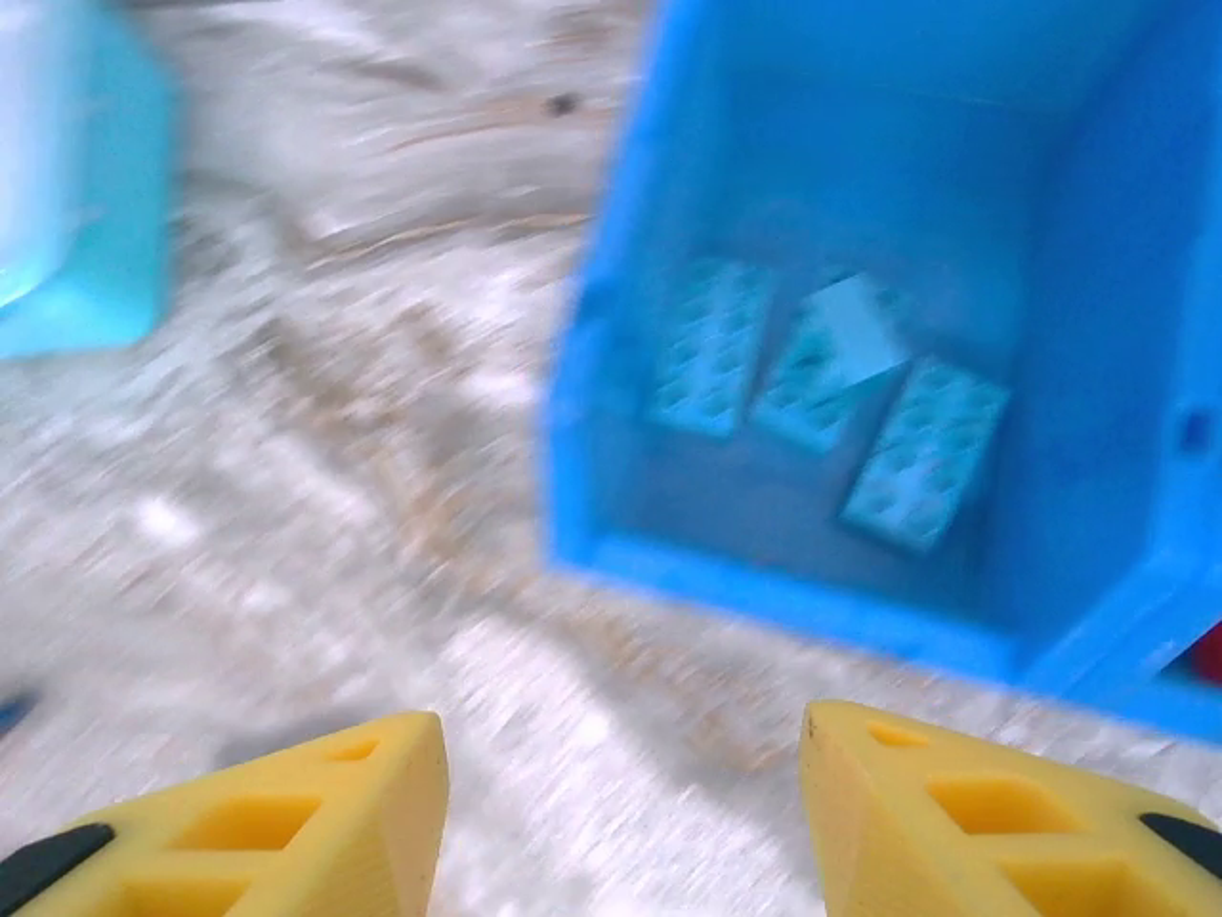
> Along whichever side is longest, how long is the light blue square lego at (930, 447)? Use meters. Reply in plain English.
Physically, the light blue square lego at (930, 447) is about 0.065 m in length.
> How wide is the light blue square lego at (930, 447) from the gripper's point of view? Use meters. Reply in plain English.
To fit around the light blue square lego at (930, 447), the fingers should spread 0.035 m.
